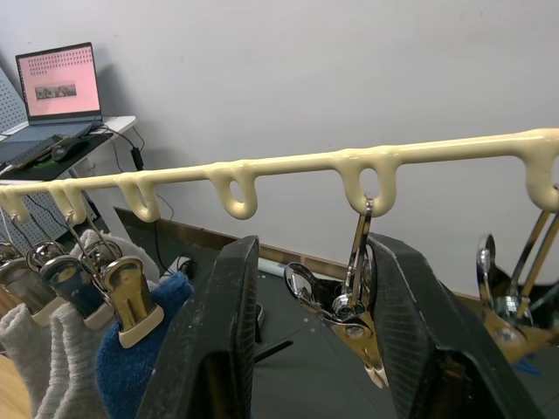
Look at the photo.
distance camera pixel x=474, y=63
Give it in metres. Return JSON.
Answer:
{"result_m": 0.622}
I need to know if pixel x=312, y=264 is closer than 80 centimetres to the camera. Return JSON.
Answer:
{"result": false}
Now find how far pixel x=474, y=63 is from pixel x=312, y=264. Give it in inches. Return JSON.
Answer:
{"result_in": 28.8}
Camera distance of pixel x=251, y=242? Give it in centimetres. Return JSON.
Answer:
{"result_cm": 9.2}
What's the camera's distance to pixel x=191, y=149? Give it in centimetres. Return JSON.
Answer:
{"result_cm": 108.7}
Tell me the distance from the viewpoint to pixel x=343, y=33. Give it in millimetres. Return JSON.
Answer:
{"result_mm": 697}
